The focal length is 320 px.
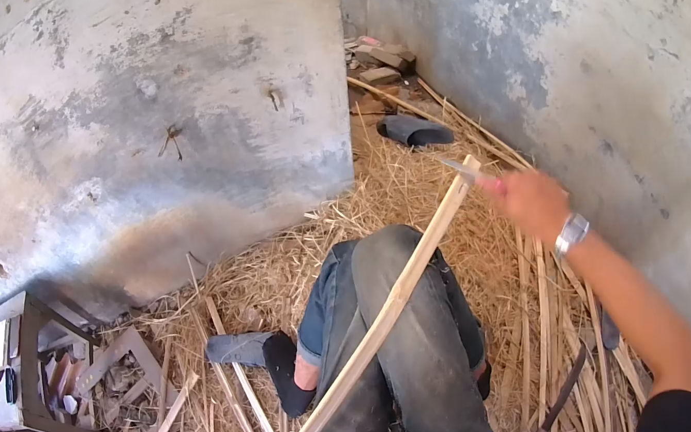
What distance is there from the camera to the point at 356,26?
2034 mm

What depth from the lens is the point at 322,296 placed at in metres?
0.574

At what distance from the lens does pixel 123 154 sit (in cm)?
59.9

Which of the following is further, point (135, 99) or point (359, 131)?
point (359, 131)

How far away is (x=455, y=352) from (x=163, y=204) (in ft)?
2.556

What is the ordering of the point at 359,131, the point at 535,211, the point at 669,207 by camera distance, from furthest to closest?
1. the point at 359,131
2. the point at 669,207
3. the point at 535,211

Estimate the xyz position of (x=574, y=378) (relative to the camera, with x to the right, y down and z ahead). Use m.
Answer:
(0.651, 0.463, 0.654)

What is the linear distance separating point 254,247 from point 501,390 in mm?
871

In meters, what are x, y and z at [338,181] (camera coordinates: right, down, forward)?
(-0.024, -0.106, 0.986)

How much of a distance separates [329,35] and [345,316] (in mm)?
568

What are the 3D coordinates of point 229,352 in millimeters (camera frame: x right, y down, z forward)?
(-341, 382, 817)

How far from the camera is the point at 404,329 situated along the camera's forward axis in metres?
0.400

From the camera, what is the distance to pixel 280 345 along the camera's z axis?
0.811m

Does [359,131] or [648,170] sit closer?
[648,170]

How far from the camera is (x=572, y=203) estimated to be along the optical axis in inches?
37.62

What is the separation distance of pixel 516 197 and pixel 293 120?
55.5 cm

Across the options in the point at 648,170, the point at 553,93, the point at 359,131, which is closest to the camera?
the point at 648,170

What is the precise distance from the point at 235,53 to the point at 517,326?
0.994m

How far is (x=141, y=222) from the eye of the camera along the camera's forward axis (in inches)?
30.11

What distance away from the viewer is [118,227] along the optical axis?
2.388ft

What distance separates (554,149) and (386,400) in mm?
1019

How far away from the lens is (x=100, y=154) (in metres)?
0.565

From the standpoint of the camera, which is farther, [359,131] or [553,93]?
[359,131]
